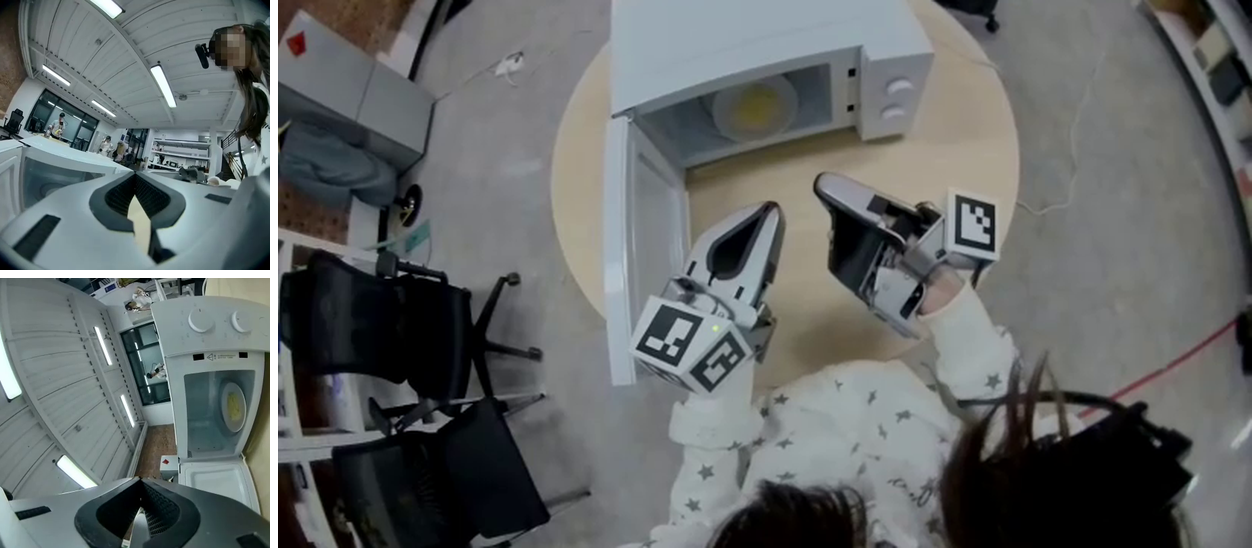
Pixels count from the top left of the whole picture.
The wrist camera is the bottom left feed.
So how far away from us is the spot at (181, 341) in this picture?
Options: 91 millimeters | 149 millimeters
149 millimeters
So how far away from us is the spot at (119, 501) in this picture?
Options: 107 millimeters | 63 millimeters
63 millimeters
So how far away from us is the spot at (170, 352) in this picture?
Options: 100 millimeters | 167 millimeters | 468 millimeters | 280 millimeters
167 millimeters
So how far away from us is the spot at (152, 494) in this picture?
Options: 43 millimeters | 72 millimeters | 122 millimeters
72 millimeters
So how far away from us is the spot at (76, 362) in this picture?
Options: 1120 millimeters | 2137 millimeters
2137 millimeters
